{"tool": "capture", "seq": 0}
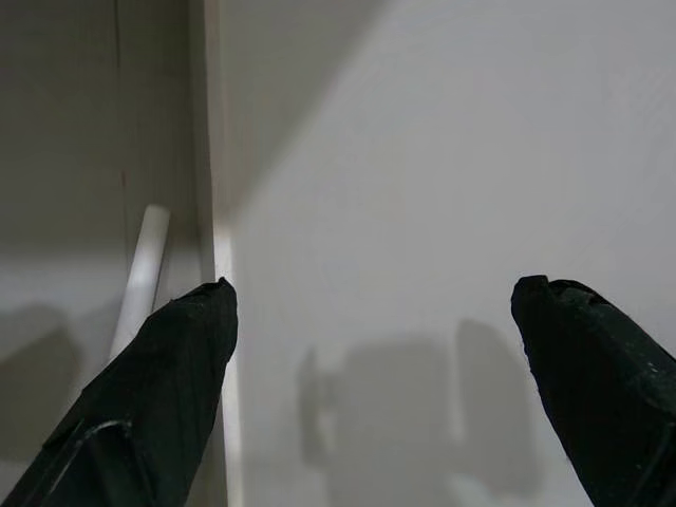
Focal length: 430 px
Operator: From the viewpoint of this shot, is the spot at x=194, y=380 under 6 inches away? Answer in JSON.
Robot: {"value": true}
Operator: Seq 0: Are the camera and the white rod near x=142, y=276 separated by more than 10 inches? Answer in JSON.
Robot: {"value": true}
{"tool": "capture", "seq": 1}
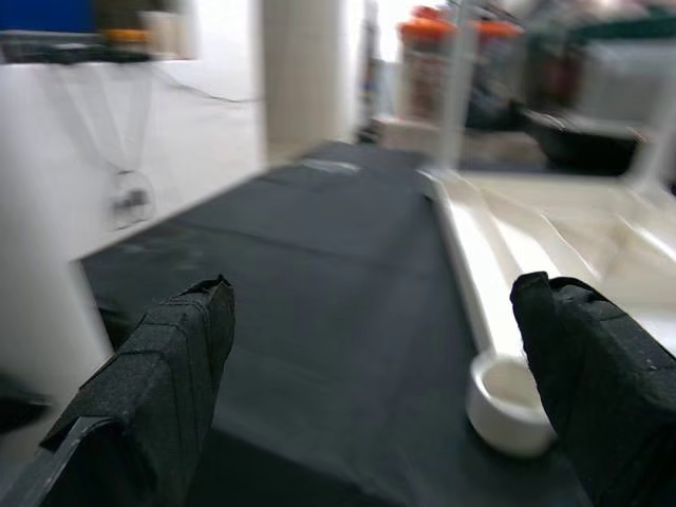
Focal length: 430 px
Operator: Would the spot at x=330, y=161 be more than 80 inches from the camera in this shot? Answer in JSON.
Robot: {"value": false}
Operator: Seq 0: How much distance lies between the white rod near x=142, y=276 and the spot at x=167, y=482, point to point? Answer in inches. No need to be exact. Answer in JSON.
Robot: {"value_in": 19}
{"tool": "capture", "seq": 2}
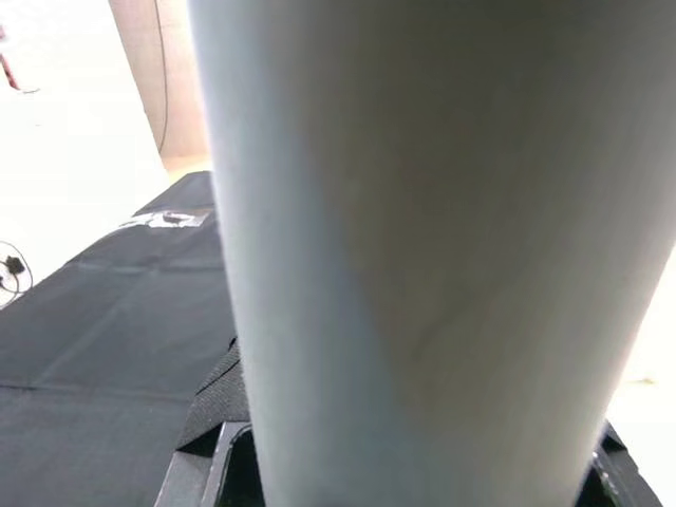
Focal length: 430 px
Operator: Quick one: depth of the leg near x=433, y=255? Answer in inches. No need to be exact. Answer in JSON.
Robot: {"value_in": 2}
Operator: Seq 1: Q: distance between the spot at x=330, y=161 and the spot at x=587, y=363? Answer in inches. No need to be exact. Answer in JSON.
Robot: {"value_in": 34}
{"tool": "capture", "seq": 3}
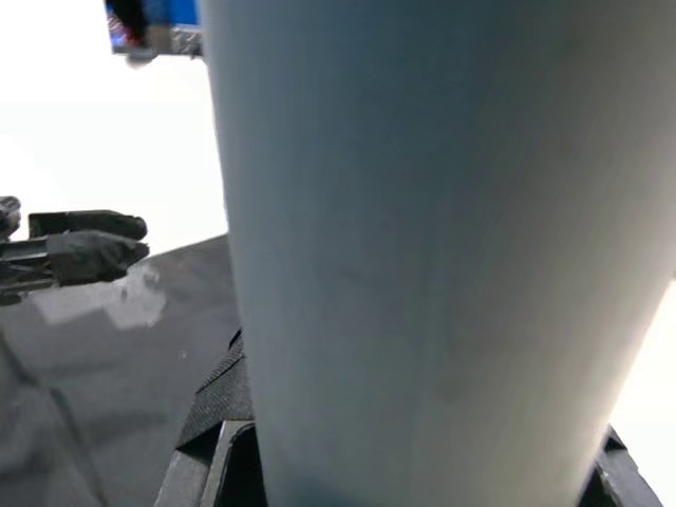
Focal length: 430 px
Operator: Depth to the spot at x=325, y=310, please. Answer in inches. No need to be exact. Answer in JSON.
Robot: {"value_in": 2}
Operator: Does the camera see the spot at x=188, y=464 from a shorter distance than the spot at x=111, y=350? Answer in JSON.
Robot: {"value": true}
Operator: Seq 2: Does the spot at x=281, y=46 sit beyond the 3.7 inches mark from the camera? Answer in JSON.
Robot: {"value": false}
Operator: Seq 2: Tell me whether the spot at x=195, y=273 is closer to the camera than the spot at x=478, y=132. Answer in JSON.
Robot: {"value": false}
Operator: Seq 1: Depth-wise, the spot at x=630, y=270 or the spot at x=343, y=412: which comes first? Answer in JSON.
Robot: {"value": "spot at x=343, y=412"}
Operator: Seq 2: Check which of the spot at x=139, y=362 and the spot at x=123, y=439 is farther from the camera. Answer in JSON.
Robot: {"value": "spot at x=139, y=362"}
